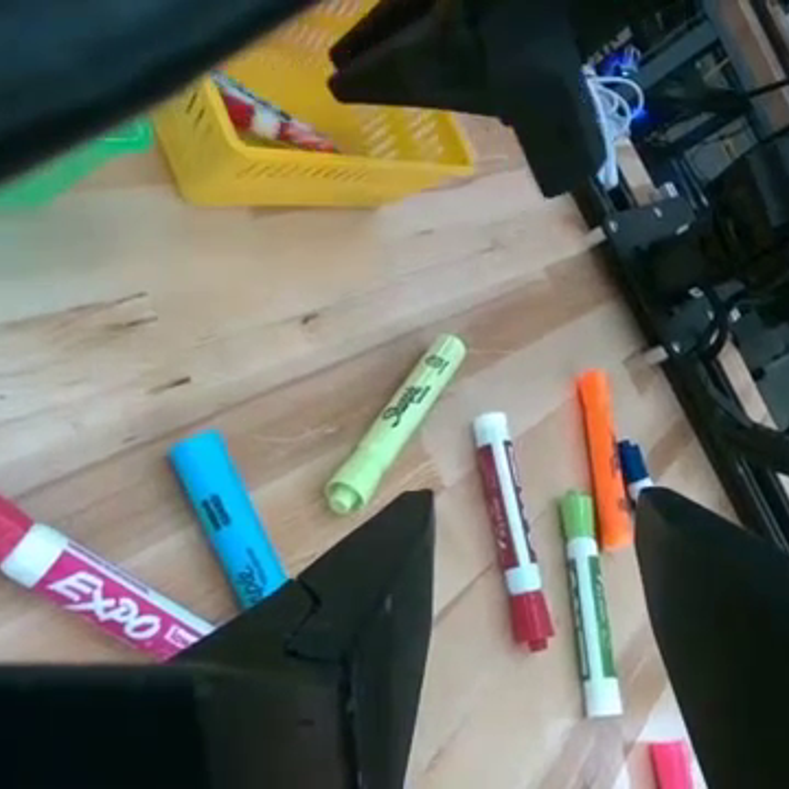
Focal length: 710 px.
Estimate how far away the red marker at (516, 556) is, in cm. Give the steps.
True span ≈ 12.1 cm
Endpoints: (485, 414), (537, 650)
Apparent span = √((537 − 485)² + (650 − 414)²) = 242 px
Depth = focal length × true span ÷ apparent span = 710 × 12.1 ÷ 242 = 35.5 cm
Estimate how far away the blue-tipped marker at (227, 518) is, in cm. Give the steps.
True span ≈ 1.8 cm
Endpoints: (204, 530), (253, 506)
Apparent span = √((253 − 204)² + (530 − 506)²) = 55 px
Depth = focal length × true span ÷ apparent span = 710 × 1.8 ÷ 55 = 23.2 cm
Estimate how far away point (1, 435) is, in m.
0.218
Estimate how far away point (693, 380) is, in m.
0.580
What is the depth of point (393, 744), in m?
0.077
